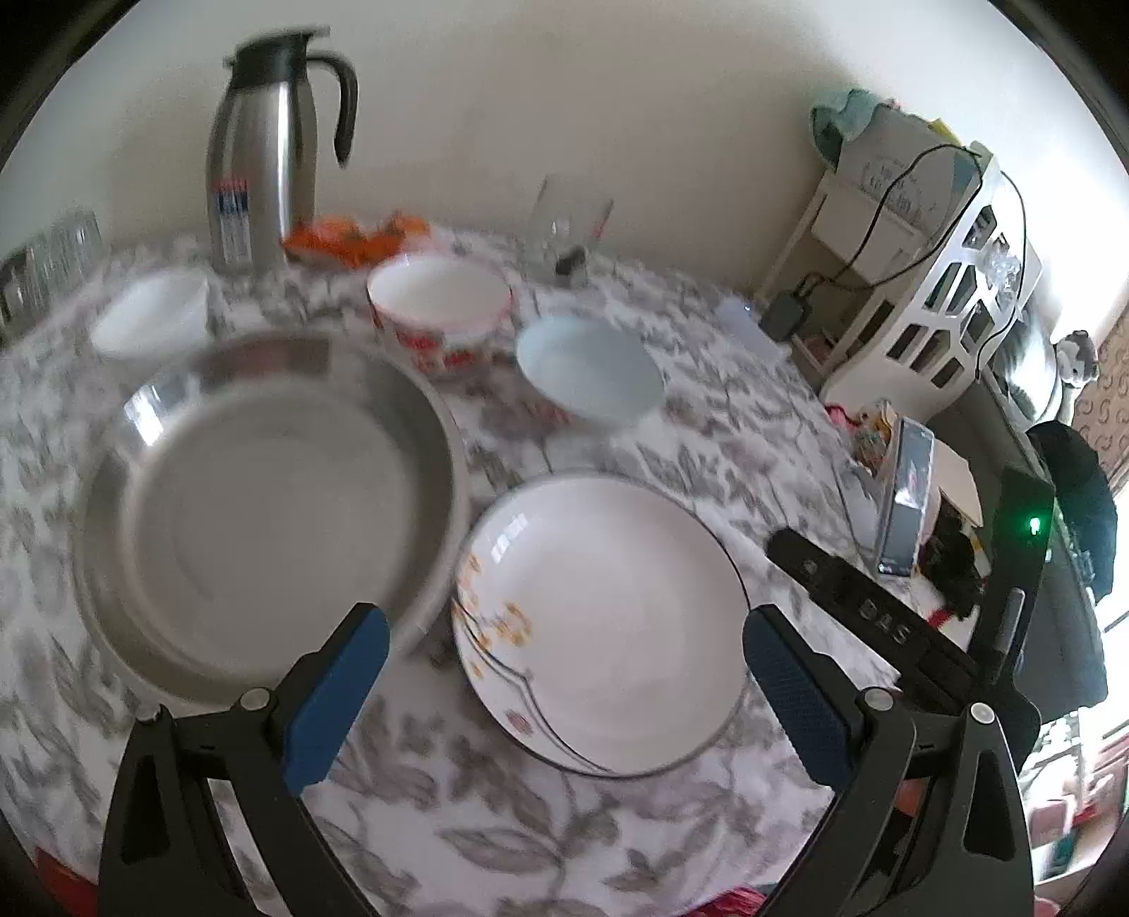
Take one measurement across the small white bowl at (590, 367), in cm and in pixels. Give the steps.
Physical span ≈ 11.5 cm
Edges: (521, 334), (659, 403)
Span in the image = √((659 − 521)² + (403 − 334)²) = 154 px
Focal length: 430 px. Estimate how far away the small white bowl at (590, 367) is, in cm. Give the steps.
Distance = focal length × physical span / span in the image = 430 × 11.5 / 154 = 32.1 cm
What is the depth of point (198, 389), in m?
0.20
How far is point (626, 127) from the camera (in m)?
0.43
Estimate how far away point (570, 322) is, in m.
0.33
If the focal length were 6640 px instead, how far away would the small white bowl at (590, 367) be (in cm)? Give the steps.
Distance = focal length × physical span / span in the image = 6640 × 11.5 / 154 = 495.8 cm
